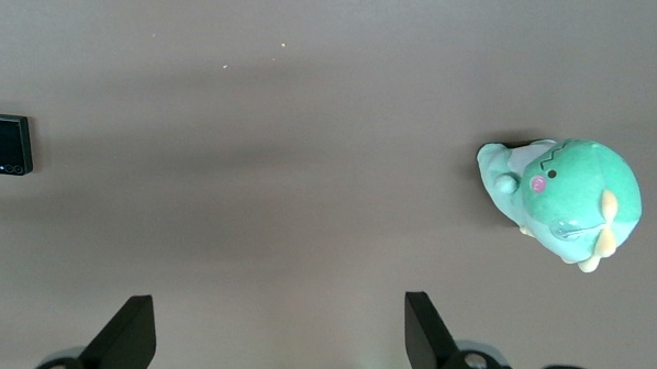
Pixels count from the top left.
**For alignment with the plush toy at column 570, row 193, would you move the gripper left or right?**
Right, that's it.

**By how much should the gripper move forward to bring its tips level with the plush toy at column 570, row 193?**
I'd say 236 millimetres.

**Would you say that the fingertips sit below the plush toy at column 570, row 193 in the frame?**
Yes.

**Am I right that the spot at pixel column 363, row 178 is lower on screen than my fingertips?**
No.

